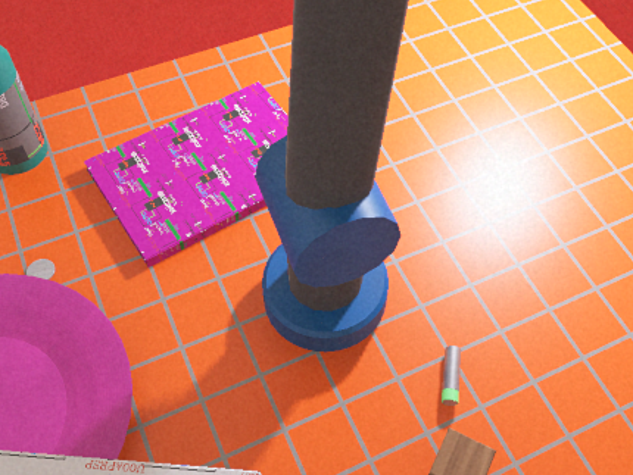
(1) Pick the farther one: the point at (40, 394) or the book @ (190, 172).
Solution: the book @ (190, 172)
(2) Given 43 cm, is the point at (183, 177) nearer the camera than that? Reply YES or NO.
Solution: NO
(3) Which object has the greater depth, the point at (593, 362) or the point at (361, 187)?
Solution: the point at (593, 362)
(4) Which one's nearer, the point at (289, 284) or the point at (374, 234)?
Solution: the point at (374, 234)
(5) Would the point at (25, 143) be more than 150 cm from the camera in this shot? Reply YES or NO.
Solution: NO
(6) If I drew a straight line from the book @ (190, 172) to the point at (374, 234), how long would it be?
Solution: roughly 28 cm
